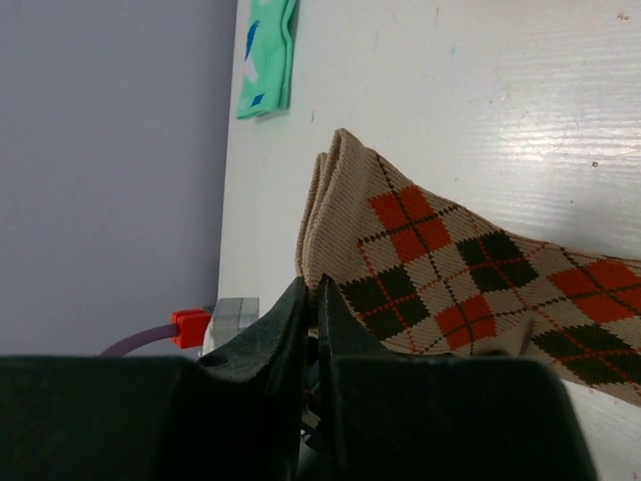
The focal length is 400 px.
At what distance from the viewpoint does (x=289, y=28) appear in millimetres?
451

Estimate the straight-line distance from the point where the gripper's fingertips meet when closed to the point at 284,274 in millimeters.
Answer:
330

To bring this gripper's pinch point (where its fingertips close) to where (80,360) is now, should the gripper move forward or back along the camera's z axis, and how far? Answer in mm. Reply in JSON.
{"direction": "back", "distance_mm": 115}

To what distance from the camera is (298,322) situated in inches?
4.01

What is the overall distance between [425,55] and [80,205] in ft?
1.606

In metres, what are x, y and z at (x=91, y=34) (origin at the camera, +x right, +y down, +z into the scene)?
(-0.308, -0.264, 0.505)

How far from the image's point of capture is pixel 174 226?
24.39 inches

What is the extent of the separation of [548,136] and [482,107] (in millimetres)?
51

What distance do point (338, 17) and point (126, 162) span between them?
0.364 meters

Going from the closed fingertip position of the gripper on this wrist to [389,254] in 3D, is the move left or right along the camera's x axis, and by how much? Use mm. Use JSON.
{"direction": "right", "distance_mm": 31}

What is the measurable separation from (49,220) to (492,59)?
0.559 m

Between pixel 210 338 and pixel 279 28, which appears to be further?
pixel 279 28

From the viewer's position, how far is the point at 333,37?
39.1 cm

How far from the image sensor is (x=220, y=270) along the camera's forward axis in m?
0.631

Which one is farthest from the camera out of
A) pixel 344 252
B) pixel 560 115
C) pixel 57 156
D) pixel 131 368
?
pixel 57 156

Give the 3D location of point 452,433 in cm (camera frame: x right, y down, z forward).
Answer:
(1.0, 1.5, 3.0)

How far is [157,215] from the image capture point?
601 mm

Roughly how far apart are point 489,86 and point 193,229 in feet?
1.663

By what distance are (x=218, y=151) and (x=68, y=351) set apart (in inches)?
14.68

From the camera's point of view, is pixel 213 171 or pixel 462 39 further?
pixel 213 171

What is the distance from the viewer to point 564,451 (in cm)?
3.0

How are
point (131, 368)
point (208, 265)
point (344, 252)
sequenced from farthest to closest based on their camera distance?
point (208, 265) → point (344, 252) → point (131, 368)

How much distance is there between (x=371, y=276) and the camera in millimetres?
166

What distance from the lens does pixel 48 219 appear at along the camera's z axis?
522mm

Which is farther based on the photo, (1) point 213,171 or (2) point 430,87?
(1) point 213,171

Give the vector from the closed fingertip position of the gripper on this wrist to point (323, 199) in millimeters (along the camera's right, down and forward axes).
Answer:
(3, -34, 6)

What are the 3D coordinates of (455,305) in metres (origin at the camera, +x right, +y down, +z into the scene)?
(0.063, 0.033, 0.197)
